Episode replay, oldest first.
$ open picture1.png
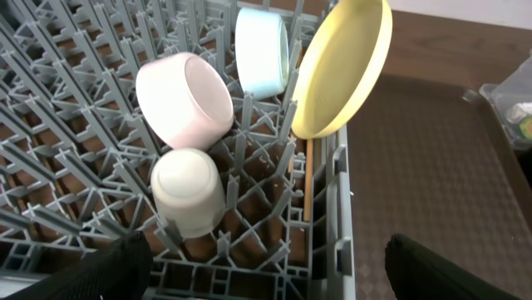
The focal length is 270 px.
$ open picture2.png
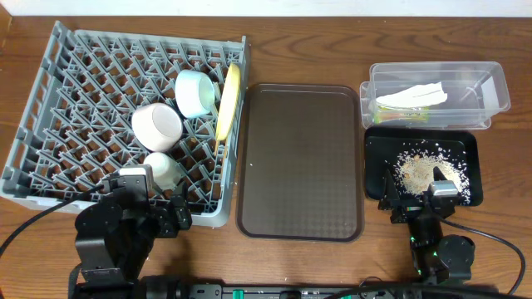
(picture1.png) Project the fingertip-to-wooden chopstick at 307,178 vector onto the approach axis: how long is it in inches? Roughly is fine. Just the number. 9
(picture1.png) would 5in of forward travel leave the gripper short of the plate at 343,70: Yes.
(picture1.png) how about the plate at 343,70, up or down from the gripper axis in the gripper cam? up
